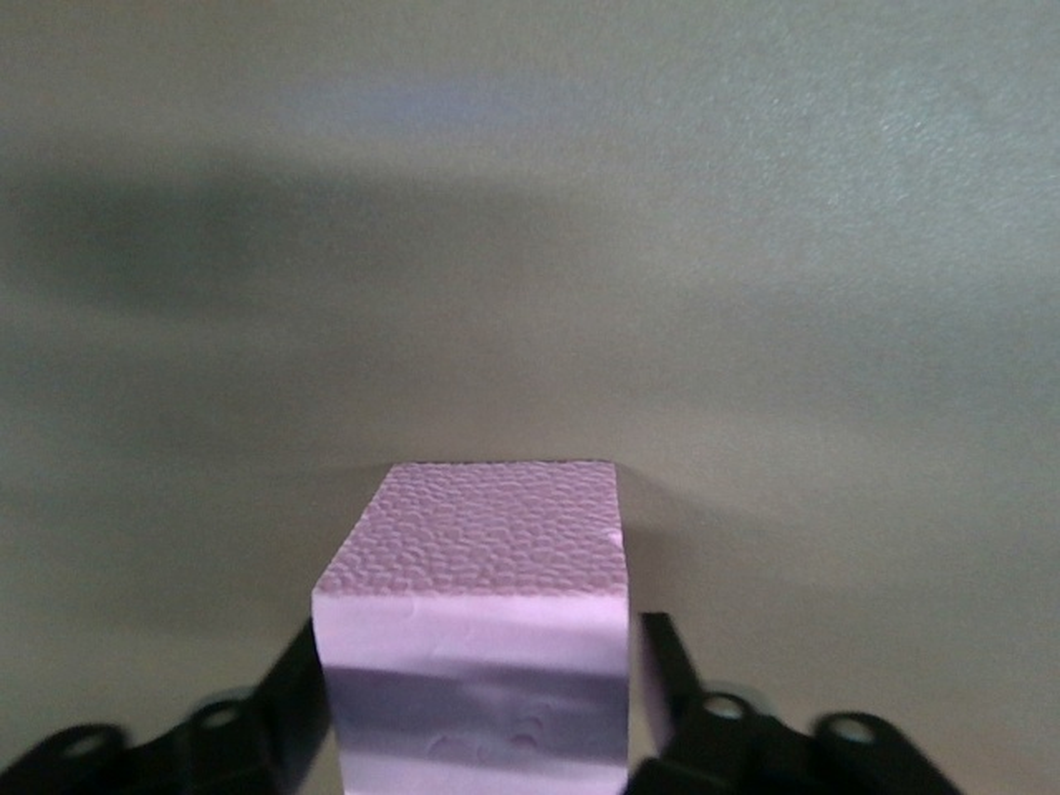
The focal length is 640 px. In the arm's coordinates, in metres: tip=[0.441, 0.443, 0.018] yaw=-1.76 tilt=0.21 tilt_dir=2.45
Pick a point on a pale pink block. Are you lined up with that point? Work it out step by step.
Pale pink block: at (481, 638)
Spot straight below the gripper: (491, 633)
Gap right in the image ≈ 0.006 m
Gap up in the image ≈ 0.030 m
Image right, in the arm's axes = (cos(yaw), sin(yaw)) = (cos(-1.76), sin(-1.76)) = (-0.188, -0.982)
Image up, in the arm's axes = (-sin(yaw), cos(yaw)) = (0.982, -0.188)
Move = gap right × image right + gap up × image up = 0.006 × (-0.188, -0.982) + 0.030 × (0.982, -0.188) = (0.028, -0.012) m
Goal = tip + move = (0.441, 0.443) + (0.028, -0.012) = (0.469, 0.431) m
Length of the move = √(0.028² + (-0.012)²) = 0.030 m
Lined up (within 0.02 m)? 0.030 ≥ 0.02, so no
